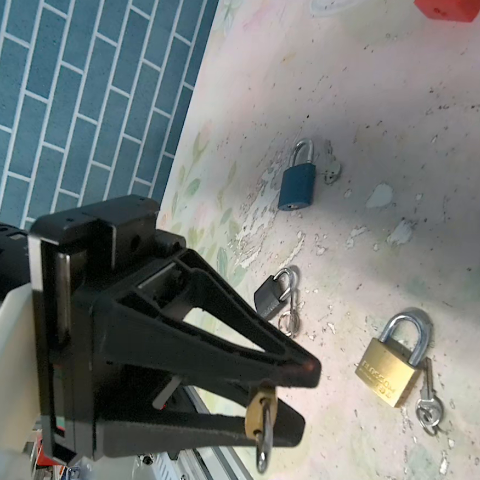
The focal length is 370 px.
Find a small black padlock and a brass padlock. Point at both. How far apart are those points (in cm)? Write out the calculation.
Small black padlock: at (272, 296), depth: about 34.1 cm
Brass padlock: at (389, 367), depth: about 23.1 cm
Offset in the image plane: about 7.1 cm
Depth offset = 34.1 - 23.1 = 11.0 cm
Straight-line distance = sqrt(offset in the image plane^2 + depth offset^2) = sqrt(7.1^2 + 11.0^2) = 13.1 cm
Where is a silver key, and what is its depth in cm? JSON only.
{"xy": [429, 406], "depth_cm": 21.4}
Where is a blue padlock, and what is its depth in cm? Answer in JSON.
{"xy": [298, 179], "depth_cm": 33.8}
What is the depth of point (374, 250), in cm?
26.9
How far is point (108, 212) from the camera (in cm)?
13.8
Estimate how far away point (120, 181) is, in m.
0.711
